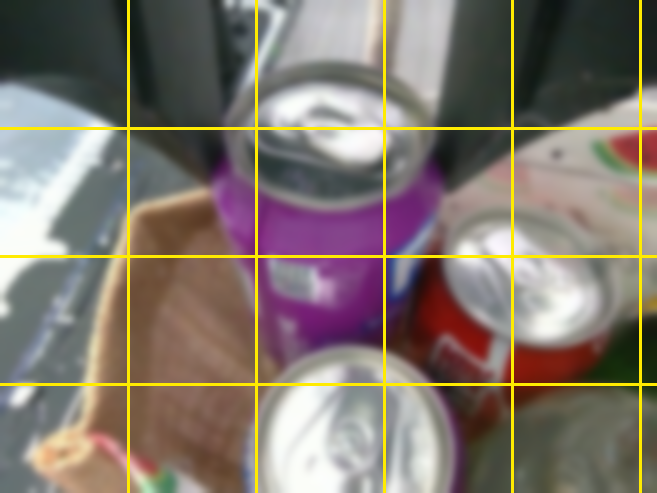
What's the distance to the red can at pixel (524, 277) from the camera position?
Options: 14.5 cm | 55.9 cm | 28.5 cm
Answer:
14.5 cm
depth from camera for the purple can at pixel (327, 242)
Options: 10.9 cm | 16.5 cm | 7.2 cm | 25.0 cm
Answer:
10.9 cm
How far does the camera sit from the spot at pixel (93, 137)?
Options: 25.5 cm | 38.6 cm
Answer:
38.6 cm
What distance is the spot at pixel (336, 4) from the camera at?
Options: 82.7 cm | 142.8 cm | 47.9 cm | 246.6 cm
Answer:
47.9 cm
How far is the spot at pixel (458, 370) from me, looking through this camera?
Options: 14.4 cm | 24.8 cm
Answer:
14.4 cm
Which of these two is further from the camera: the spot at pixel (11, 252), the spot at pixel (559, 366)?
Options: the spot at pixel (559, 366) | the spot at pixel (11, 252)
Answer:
the spot at pixel (11, 252)
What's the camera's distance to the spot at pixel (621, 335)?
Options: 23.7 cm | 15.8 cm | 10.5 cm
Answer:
15.8 cm
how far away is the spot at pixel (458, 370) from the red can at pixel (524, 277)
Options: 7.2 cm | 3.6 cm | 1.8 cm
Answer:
3.6 cm
